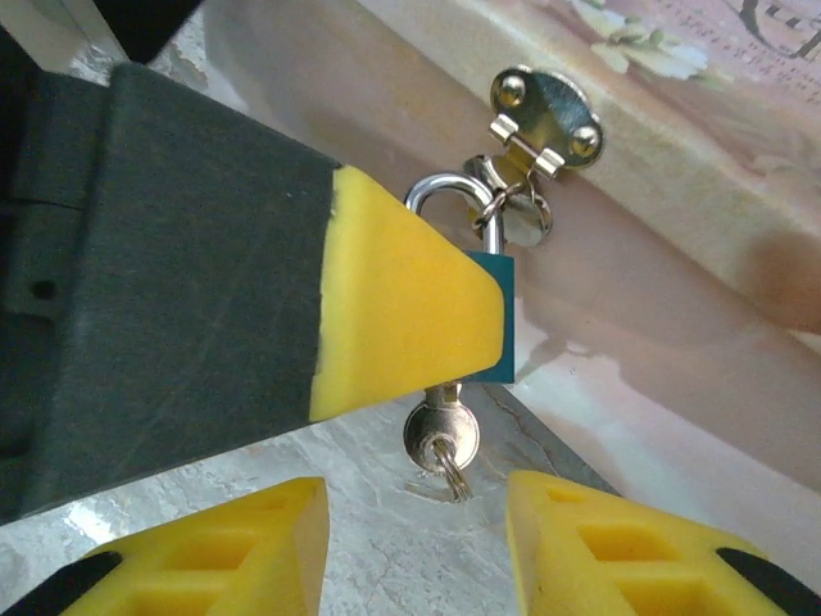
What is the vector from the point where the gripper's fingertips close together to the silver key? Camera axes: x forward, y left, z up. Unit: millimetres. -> (1, -4, 12)
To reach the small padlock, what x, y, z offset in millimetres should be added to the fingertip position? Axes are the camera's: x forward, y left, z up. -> (-1, -15, 33)
